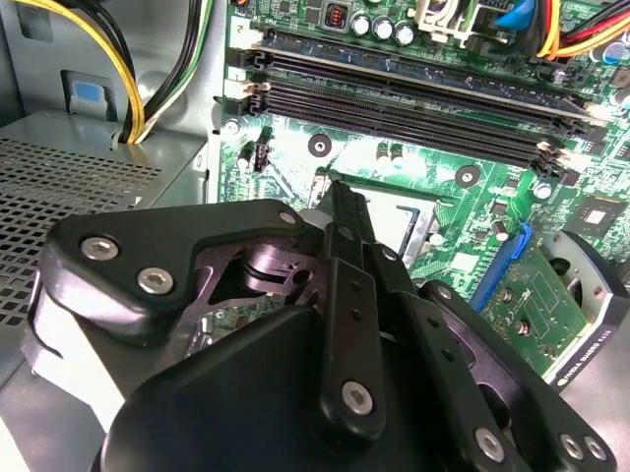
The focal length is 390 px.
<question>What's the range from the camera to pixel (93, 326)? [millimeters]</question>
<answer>67 mm</answer>
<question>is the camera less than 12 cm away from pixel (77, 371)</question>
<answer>yes</answer>
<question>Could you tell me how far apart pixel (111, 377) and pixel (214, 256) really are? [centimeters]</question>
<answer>3.7 cm</answer>
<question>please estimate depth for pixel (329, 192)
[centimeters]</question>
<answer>15.7 cm</answer>
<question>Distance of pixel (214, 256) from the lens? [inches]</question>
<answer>3.6 in</answer>
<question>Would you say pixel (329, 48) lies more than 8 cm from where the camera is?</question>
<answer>yes</answer>
